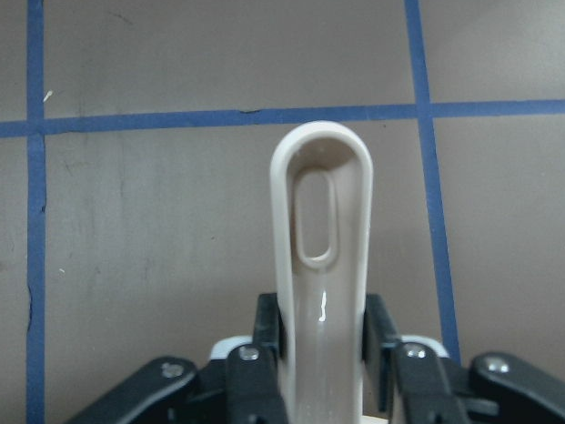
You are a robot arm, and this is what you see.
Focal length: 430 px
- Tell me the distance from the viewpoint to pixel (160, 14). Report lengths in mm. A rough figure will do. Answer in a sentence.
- I'd say 272mm.
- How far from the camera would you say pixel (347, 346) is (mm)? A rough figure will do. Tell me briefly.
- About 163mm.
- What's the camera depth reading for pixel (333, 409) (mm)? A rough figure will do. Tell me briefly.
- 174mm from the camera.
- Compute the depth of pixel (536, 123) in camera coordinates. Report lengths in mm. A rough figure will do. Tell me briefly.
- Roughly 271mm from the viewpoint.
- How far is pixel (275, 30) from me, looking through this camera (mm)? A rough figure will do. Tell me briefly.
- 273mm.
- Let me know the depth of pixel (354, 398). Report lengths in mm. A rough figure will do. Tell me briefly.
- Approximately 169mm.
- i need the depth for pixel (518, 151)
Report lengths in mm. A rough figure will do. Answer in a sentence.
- It's about 268mm away.
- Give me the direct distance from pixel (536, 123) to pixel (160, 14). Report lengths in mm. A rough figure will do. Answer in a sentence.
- My estimate is 251mm.
